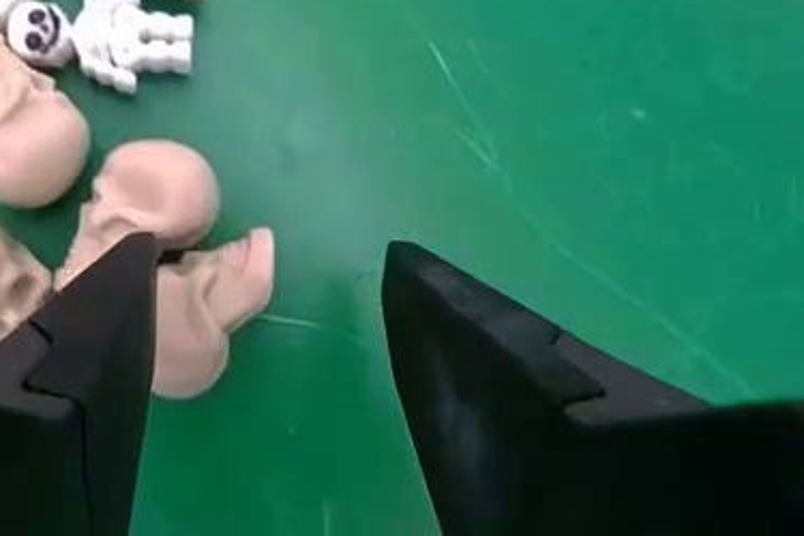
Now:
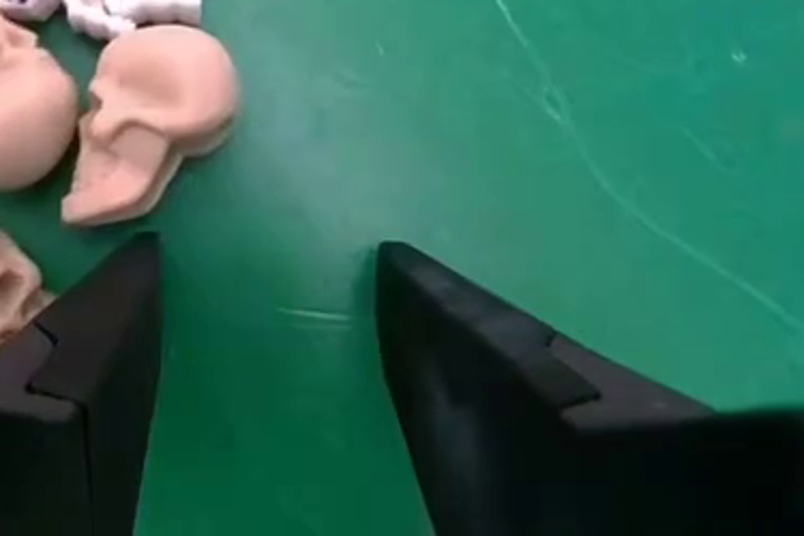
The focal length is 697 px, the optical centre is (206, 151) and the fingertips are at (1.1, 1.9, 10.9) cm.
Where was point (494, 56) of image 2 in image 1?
[434, 108]
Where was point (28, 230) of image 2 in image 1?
[43, 242]
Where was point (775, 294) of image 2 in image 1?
[661, 309]
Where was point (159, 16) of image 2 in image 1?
[156, 67]
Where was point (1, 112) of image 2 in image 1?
[26, 144]
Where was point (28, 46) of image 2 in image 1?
[48, 89]
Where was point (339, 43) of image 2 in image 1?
[305, 93]
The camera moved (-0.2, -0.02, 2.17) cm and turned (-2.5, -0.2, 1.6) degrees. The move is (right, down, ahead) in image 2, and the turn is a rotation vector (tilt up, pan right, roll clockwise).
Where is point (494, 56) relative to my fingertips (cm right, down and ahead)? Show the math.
Match in image 1: (434, 108)
Lens distortion: small
With the camera's turn undone = (434, 108) rotated by (2.5, 0.2, -1.6) degrees = (436, 71)
Shift in x = 436 − 494 = -58 px
Pixels from centre = 436 − 206 = 230 px
Depth = (focal length × move right − pixels from centre × move ahead) ÷ shift = (697 × (-0.2) − 230 × 2.17) ÷ (-58) = (-139.4 − 499.1) ÷ (-58) = -638.5 ÷ (-58) = 11.0 cm
Right of the camera = (x − centre x) × depth ÷ focal length = (494 − 206) × 11.0 ÷ 697 = 4.5 cm
Down from the camera = (y − centre y) × depth ÷ focal length = (56 − 151) × 11.0 ÷ 697 = -1.5 cm
Offset = (right, down, depth) − fingertips = (4.5, -1.5, 11.0) − (1.1, 1.9, 10.9) = (3.4, -3.4, 0.1) cm
Is that point where the fingertips would close? no
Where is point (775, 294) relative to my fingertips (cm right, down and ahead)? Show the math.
Match in image 1: (661, 309)
Lens distortion: small
With the camera's turn undone = (661, 309) rotated by (2.5, 0.2, -1.6) degrees = (664, 265)
Shift in x = 664 − 775 = -111 px
Pixels from centre = 664 − 206 = 458 px
Depth = (focal length × move right − pixels from centre × move ahead) ÷ shift = (697 × (-0.2) − 458 × 2.17) ÷ (-111) = (-139.4 − 993.86) ÷ (-111) = -1133.26 ÷ (-111) = 10.2 cm
Right of the camera = (x − centre x) × depth ÷ focal length = (775 − 206) × 10.2 ÷ 697 = 8.3 cm
Down from the camera = (y − centre y) × depth ÷ focal length = (294 − 151) × 10.2 ÷ 697 = 2.1 cm
Offset = (right, down, depth) − fingertips = (8.3, 2.1, 10.2) − (1.1, 1.9, 10.9) = (7.2, 0.2, -0.7) cm
Is that point where the fingertips would close? no
